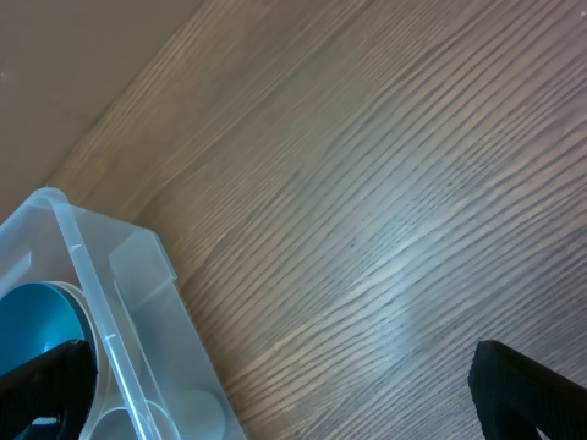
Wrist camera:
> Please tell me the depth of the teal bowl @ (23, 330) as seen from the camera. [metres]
approx. 0.422 metres
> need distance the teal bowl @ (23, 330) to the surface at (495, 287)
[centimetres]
approx. 47.2 centimetres
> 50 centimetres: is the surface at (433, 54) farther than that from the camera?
no
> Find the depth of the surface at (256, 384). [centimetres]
approx. 37.8 centimetres
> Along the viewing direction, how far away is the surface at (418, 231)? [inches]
approx. 13.5 inches
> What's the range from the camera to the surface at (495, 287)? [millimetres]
approx. 314 millimetres
